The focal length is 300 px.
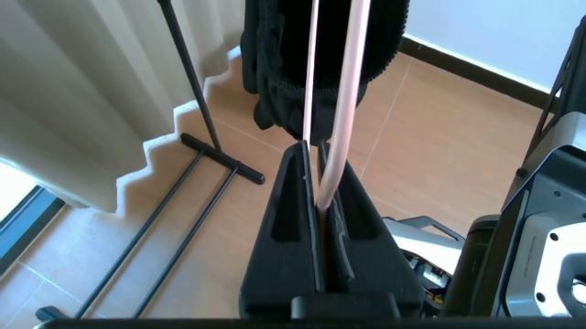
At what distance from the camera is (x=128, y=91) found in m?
0.915

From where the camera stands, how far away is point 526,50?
1326 mm

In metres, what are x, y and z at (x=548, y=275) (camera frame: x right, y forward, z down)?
(0.238, 0.274, 0.102)

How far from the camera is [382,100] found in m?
1.430

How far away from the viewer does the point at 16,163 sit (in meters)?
0.701

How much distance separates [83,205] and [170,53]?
615 millimetres

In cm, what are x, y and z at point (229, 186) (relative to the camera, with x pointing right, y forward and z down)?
(-24.7, 120.7, 8.7)

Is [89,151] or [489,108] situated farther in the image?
[489,108]

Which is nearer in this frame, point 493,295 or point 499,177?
point 493,295

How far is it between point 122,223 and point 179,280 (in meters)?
0.324

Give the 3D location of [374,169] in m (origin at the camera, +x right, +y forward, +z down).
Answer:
(0.356, 1.277, 0.018)

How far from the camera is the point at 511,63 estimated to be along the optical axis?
1.398 m

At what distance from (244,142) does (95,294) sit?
2.522ft

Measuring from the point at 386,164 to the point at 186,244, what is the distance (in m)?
0.873

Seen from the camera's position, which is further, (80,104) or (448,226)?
(448,226)

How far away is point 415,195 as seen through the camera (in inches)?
48.63

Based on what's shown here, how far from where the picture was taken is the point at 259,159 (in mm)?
1252

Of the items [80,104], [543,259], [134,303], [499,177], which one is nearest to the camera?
[543,259]

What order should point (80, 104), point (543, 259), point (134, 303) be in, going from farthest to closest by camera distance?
point (134, 303) → point (80, 104) → point (543, 259)

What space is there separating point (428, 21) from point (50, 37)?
1.488 metres

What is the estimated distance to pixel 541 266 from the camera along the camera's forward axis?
0.278 metres

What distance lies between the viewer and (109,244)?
1.109 metres

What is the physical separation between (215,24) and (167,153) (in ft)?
1.835
